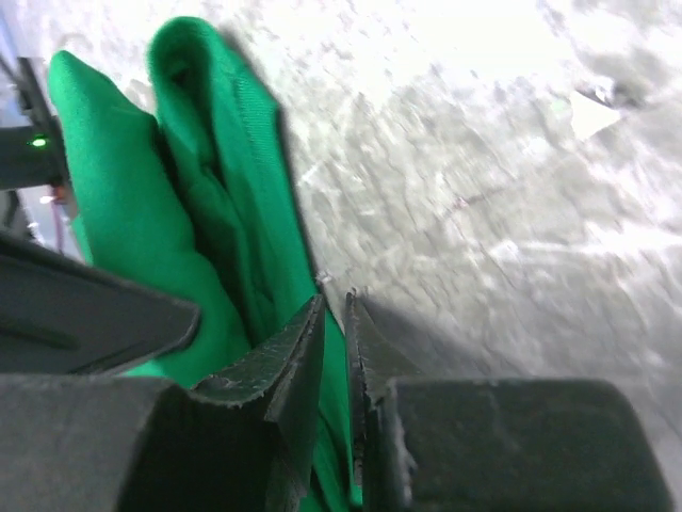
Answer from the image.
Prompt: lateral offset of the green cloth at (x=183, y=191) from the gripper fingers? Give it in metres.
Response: left by 0.062 metres

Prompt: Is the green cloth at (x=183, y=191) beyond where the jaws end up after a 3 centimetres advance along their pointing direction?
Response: yes

